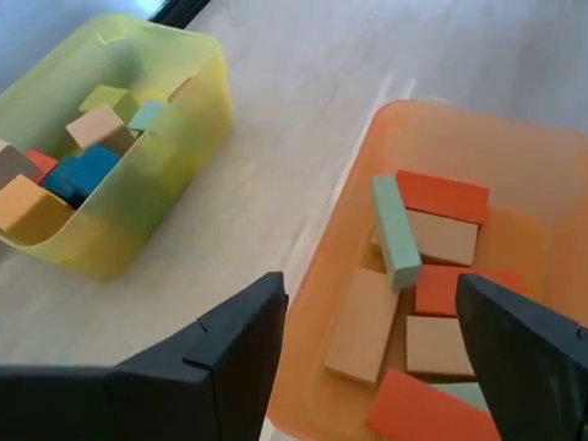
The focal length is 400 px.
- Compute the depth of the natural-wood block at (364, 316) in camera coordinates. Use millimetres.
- About 219 mm
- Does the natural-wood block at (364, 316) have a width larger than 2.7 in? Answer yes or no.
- No
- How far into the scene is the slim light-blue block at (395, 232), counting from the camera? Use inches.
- About 8.4 in
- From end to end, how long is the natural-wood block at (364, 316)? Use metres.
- About 0.060 m
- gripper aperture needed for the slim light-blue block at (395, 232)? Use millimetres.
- About 18 mm
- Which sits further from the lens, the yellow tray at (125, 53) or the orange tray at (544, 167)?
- The yellow tray
